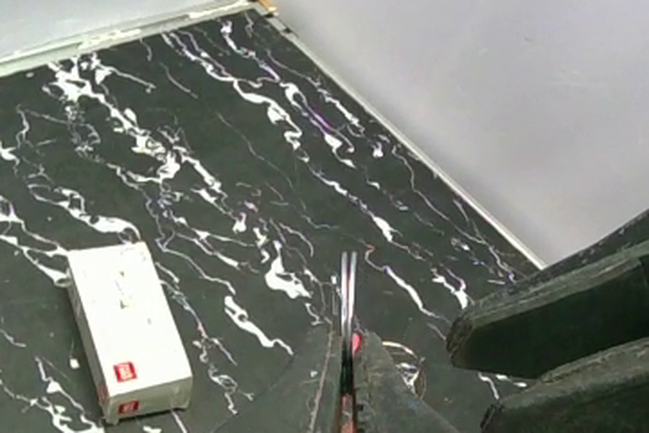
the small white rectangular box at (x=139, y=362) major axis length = 11.6 cm
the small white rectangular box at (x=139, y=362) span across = 5.5 cm
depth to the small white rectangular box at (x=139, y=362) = 43.8 cm
